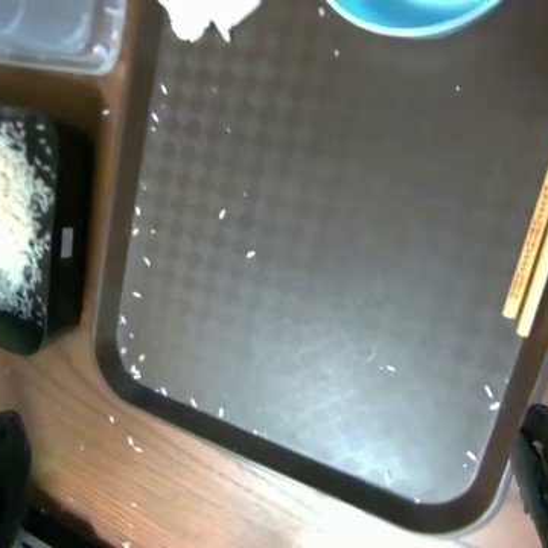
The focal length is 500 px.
Operator: Splitting the photo down the middle, which half would be wrong to throw away if the part of the black tray at <361, 142> is needed, left or right? Return JSON.
Robot: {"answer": "right"}
Operator: If the robot turns its camera a little to the left, does the light blue bowl at <417, 25> move toward the middle of the view? Return JSON.
Robot: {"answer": "no"}
